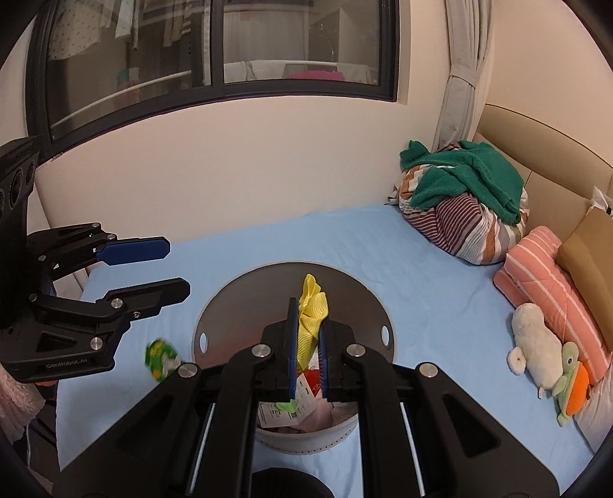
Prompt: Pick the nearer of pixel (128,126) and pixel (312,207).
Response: Pixel (128,126) is closer to the camera.

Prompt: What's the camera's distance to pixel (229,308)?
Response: About 296 millimetres.

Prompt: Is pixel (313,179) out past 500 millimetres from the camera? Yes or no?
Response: yes

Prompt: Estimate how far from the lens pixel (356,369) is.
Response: Maybe 73 millimetres.

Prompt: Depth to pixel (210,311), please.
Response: I'd say 262 millimetres.

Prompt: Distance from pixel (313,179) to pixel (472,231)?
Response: Somewhere around 629 millimetres.

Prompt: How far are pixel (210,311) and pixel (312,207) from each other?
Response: I get 774 millimetres.

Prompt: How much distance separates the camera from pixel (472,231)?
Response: About 645 millimetres from the camera.

